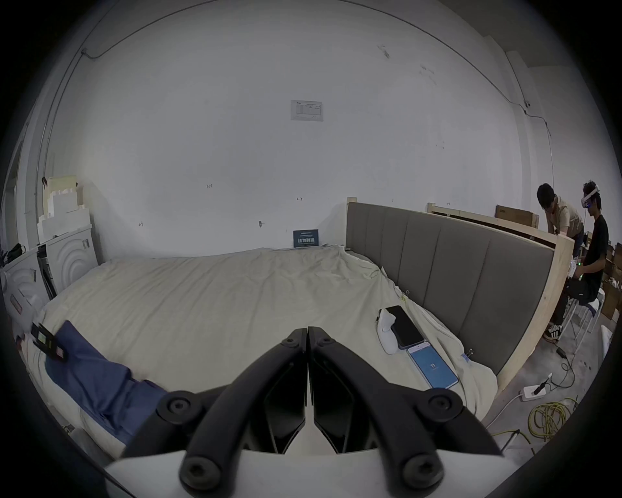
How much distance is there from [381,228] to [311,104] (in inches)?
38.85

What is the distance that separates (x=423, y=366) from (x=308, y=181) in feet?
3.80

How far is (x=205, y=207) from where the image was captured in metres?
1.09

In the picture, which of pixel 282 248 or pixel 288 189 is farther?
pixel 282 248

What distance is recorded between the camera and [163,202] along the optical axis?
100.6 centimetres

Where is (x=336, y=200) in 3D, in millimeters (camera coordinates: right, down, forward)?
(172, -340, 1247)

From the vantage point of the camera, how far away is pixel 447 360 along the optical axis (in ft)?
0.99

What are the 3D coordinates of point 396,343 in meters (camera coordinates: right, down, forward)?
(0.208, 0.232, 0.385)

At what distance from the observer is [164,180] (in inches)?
38.01

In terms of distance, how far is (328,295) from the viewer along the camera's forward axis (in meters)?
0.63

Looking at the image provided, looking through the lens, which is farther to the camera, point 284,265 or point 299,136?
point 299,136

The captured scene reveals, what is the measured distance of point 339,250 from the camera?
1.06 meters

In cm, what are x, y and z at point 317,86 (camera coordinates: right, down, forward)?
(4.2, -115.1, 97.3)

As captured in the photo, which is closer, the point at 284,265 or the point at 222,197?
the point at 284,265

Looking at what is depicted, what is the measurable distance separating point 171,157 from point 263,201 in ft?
2.50

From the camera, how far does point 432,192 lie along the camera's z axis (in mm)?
1375

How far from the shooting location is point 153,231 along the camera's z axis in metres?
1.04

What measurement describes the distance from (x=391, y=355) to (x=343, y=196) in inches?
42.52

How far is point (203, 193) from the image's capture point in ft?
3.48

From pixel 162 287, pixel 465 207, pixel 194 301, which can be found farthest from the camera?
pixel 465 207

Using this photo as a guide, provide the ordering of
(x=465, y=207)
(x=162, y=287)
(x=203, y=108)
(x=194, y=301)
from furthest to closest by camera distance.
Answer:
(x=465, y=207) → (x=203, y=108) → (x=162, y=287) → (x=194, y=301)

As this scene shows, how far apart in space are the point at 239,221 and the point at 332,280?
30.59 inches

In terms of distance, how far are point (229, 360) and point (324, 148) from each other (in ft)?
4.10
